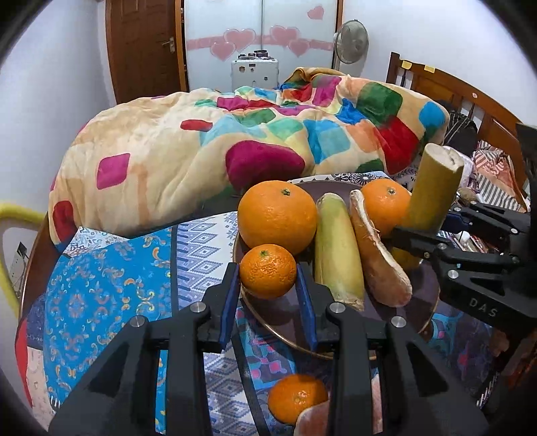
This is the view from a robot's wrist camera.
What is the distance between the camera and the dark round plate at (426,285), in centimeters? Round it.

14

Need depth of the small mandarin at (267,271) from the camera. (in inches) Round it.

4

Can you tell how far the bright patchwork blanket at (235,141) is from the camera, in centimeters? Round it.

35

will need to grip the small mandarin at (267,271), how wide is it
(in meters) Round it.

0.03

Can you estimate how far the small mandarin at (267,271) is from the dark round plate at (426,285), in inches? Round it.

6

